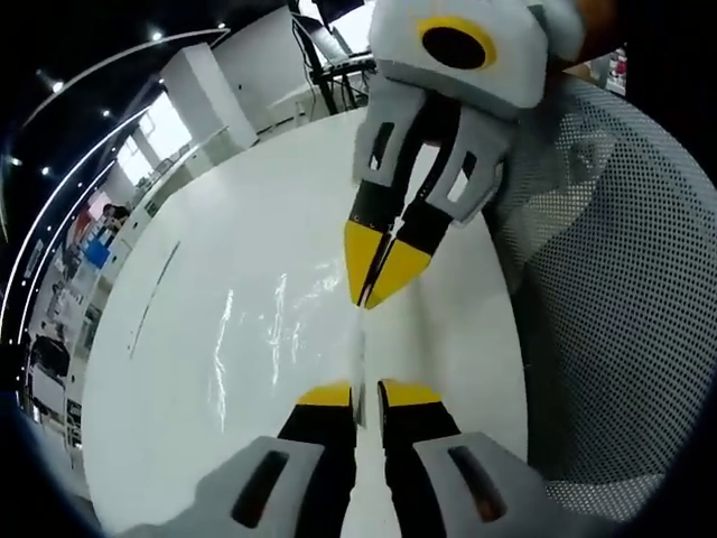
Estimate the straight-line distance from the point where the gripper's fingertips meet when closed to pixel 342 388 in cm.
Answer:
3.0

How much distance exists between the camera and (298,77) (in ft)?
10.503

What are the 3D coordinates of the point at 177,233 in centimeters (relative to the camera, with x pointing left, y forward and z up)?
(49.4, 47.6, 9.7)

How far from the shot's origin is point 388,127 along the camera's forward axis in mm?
112

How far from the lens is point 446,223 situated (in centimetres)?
11.6

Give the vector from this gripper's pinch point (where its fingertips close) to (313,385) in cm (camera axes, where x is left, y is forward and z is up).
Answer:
(3.9, 4.6, -4.1)

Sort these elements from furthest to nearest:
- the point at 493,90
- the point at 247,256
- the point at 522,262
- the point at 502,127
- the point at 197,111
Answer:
the point at 197,111 > the point at 247,256 > the point at 522,262 > the point at 502,127 > the point at 493,90

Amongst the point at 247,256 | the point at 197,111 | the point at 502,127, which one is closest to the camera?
the point at 502,127

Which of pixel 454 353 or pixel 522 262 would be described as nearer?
pixel 454 353

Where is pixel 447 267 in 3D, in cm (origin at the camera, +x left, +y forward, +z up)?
(-7.3, 19.9, 0.3)

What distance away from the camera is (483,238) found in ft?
0.672

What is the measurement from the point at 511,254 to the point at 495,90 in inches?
6.25

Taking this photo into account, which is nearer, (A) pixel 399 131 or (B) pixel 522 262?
(A) pixel 399 131

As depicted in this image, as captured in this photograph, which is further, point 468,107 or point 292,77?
point 292,77

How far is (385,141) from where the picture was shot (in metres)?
0.117

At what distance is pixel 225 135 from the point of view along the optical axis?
295.3cm

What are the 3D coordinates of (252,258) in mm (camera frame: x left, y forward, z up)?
(149, 290, 16)

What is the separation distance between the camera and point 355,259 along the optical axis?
13.3 centimetres

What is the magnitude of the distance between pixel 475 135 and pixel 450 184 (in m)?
0.031

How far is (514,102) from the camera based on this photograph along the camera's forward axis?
0.219 feet

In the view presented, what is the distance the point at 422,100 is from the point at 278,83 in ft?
16.301

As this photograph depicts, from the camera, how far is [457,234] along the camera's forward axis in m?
0.216

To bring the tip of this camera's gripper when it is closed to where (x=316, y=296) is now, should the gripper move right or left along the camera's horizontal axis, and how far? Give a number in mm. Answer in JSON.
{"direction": "left", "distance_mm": 43}

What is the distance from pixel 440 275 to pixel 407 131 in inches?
4.92

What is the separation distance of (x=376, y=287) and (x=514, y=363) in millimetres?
115

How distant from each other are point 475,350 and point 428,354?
35 mm

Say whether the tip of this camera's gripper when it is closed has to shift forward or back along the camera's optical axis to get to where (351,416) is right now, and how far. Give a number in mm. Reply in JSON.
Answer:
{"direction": "back", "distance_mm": 48}
